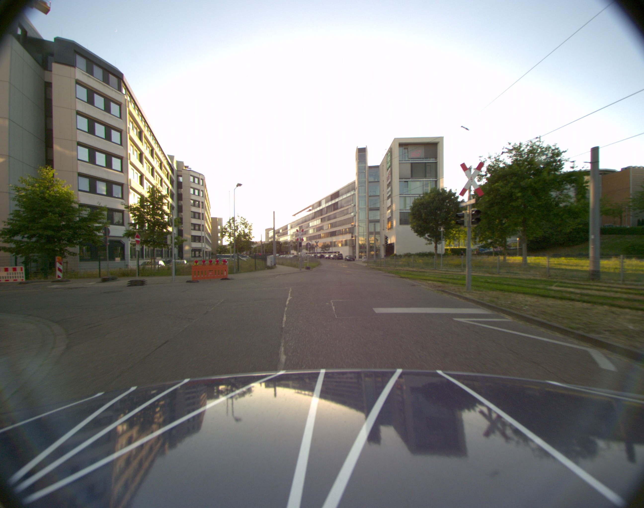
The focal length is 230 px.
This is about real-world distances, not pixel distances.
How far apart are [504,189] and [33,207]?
34751 mm

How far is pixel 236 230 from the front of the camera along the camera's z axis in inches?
871

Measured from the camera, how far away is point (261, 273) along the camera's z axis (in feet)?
65.2

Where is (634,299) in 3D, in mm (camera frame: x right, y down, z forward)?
(9959, 1371, 7243)

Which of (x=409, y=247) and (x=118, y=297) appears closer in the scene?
(x=118, y=297)

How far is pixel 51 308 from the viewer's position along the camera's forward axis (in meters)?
7.89

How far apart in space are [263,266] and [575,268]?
1180 inches

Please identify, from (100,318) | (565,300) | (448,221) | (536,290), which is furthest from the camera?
(448,221)

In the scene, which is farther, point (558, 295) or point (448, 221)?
point (448, 221)

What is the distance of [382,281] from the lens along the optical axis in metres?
13.2

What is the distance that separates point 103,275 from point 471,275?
26558mm

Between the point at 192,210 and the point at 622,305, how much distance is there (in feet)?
228

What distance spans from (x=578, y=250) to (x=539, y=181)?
4664cm

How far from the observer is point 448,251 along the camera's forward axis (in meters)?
46.7

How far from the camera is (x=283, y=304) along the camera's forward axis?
7598 mm

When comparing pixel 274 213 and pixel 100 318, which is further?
pixel 274 213

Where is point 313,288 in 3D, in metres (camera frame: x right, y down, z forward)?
(-0.46, 1.53, 10.96)

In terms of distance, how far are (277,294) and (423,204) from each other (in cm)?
2933

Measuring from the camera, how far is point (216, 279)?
1482 cm

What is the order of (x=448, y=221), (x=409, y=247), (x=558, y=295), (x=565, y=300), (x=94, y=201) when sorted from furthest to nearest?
(x=409, y=247)
(x=448, y=221)
(x=94, y=201)
(x=558, y=295)
(x=565, y=300)

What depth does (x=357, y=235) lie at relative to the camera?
58.4 metres

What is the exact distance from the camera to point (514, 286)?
10117 millimetres

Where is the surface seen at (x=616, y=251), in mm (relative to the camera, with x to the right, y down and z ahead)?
(50631, -802, 39043)
